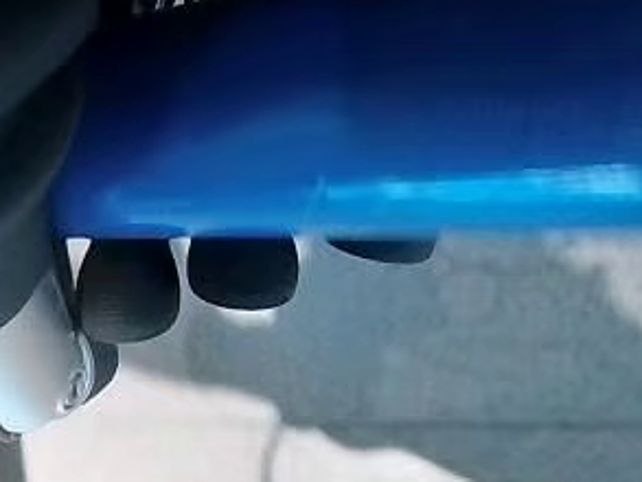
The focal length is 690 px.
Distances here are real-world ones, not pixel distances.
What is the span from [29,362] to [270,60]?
2.21 inches

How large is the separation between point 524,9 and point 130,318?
0.241 feet

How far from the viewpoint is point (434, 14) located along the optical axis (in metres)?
0.081

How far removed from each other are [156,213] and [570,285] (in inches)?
16.30

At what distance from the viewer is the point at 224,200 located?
0.084 m

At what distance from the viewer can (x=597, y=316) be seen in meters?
0.466

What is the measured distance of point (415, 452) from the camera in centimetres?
47.4

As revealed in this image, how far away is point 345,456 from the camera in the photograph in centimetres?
47.5

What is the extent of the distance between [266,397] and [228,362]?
35mm

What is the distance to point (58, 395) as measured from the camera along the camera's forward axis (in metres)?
0.112

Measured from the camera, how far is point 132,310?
0.380 feet

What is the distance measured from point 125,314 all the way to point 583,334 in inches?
15.78

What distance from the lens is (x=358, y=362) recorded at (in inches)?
18.48

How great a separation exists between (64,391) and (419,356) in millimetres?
374

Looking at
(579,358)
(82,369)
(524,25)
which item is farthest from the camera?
(579,358)

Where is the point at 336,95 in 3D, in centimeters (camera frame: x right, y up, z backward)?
(0.1, 1.6, -8.0)

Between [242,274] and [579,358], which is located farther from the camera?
[579,358]

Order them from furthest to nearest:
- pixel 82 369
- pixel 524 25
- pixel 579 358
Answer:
pixel 579 358
pixel 82 369
pixel 524 25

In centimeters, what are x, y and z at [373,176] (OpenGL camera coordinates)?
(0.5, 0.7, -8.1)

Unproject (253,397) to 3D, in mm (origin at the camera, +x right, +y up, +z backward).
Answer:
(-45, -108, -470)

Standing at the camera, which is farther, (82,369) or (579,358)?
(579,358)

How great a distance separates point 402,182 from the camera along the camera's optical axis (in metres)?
0.080

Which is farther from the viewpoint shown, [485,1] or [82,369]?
[82,369]
